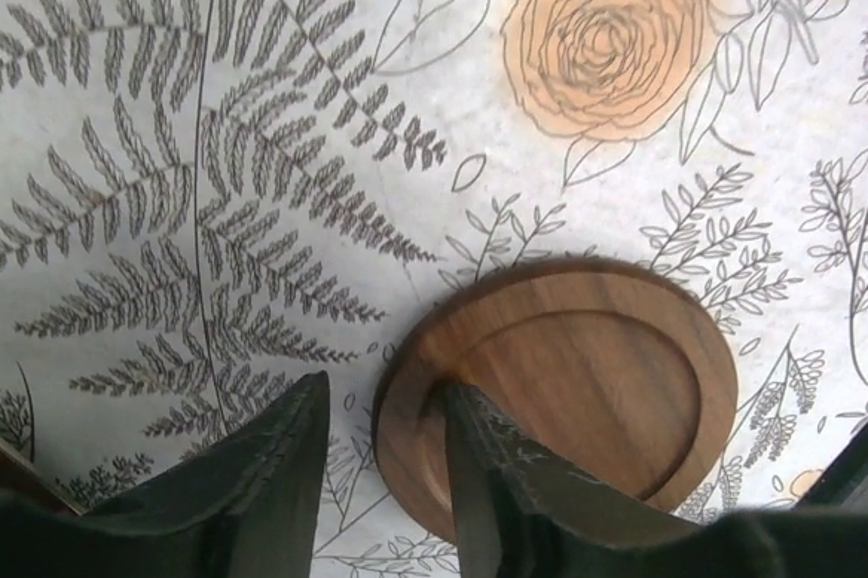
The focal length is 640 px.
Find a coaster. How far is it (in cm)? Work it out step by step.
Location: (583, 341)
Opposite edges: (375, 418), (734, 369)
Size in the image = √((734 - 375)² + (418 - 369)²) = 362 px
Physical size ≈ 8.7 cm
Depth = focal length · physical size / size in the image = 640 · 8.7 / 362 = 15.4 cm
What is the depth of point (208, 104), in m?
0.12
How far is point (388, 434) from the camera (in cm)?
15.7
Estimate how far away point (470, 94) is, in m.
0.12
